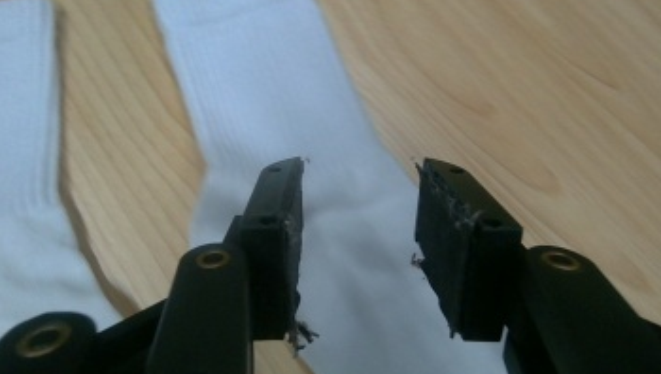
camera depth of the spot at (425,110) = 18 centimeters
camera range to the spot at (119,291) = 15 centimeters
the spot at (223,297) to the spot at (346,312) dist = 10 centimeters
distance from camera to the spot at (223,297) = 6 centimeters
distance camera to the spot at (85,72) = 17 centimeters
the spot at (346,312) distance from viewpoint = 15 centimeters
the spot at (25,44) distance to camera = 16 centimeters
